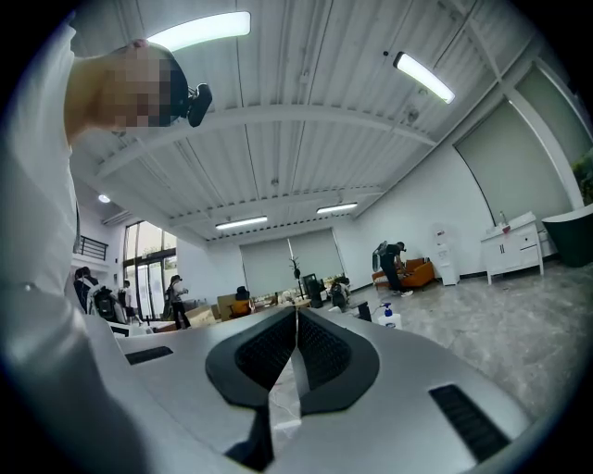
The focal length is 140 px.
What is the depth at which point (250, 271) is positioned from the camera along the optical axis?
4380 mm

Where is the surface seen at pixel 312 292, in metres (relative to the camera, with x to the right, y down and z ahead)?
(0.451, 1.640, 4.036)

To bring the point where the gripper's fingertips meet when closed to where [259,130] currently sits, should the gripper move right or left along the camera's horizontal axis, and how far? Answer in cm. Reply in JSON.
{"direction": "left", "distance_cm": 45.6}

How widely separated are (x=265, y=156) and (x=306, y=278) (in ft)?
11.158

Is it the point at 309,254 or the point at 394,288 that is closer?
the point at 394,288

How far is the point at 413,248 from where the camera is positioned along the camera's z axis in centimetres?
305.1

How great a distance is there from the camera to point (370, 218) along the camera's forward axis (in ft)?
14.891

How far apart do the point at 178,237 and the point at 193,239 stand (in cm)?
59.3

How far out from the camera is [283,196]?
9.928ft

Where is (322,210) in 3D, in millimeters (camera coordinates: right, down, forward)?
(619, -665, 3370)

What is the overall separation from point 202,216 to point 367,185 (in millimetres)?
4054

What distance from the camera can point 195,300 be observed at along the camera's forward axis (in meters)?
3.432

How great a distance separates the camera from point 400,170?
2807 millimetres

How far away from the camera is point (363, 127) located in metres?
1.641

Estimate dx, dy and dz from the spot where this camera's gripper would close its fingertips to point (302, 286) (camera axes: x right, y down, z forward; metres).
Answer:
(0.162, 1.526, 4.262)

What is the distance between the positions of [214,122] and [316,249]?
4.484 meters

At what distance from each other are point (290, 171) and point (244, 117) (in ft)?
4.291

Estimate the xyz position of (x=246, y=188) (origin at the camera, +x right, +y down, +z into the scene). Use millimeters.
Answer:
(-961, -918, 2438)

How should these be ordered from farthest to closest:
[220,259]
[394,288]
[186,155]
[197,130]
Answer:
[220,259] > [394,288] > [186,155] > [197,130]

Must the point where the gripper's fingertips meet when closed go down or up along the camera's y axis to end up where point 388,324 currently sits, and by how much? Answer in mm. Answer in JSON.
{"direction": "down", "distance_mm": 292}

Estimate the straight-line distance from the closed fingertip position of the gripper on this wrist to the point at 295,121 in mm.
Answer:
1990

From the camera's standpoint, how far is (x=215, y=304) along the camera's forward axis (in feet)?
12.394

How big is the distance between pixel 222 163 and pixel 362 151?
7.645 ft

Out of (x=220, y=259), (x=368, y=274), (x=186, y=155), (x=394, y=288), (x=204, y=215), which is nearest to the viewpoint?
(x=186, y=155)

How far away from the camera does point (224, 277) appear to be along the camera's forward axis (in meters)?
4.100

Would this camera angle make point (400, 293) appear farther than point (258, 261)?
No

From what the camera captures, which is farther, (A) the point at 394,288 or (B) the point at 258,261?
(B) the point at 258,261
